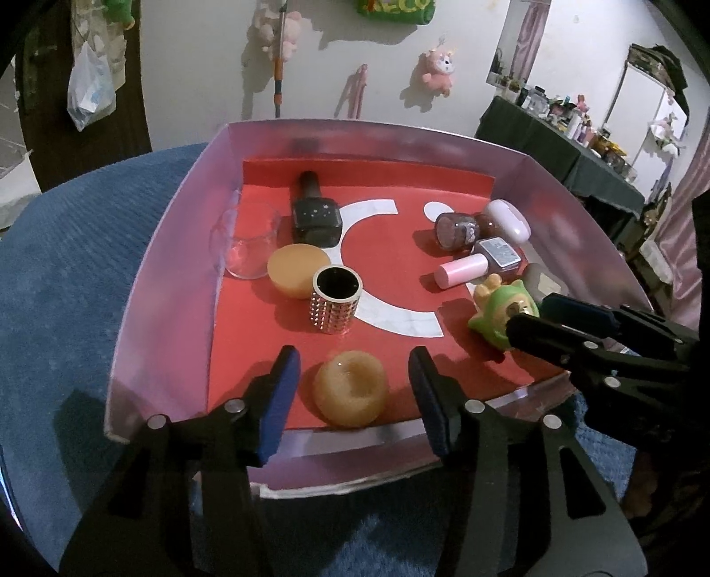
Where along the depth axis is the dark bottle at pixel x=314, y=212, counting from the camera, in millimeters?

184 millimeters

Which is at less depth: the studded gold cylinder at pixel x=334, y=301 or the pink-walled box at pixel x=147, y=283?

The pink-walled box

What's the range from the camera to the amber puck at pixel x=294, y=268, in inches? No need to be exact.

6 inches

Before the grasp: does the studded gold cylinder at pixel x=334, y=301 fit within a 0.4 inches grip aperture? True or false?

False

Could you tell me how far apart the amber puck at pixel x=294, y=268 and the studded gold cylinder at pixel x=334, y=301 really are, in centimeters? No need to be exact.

4 centimeters

